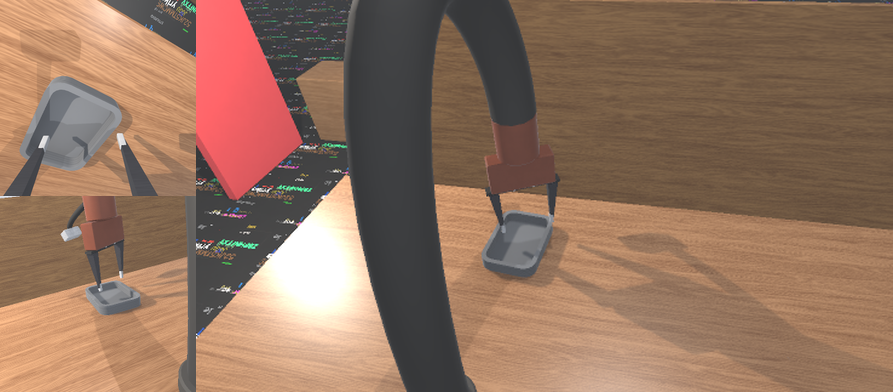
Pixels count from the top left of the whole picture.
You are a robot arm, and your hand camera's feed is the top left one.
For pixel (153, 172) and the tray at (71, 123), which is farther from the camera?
It's pixel (153, 172).

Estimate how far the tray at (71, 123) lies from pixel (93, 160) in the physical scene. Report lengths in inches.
Around 3.8in, point to point.

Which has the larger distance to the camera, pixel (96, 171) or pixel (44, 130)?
Pixel (96, 171) is further.

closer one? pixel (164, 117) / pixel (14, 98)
I'd say pixel (14, 98).

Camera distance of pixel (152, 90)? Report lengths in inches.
It's 6.6in away.

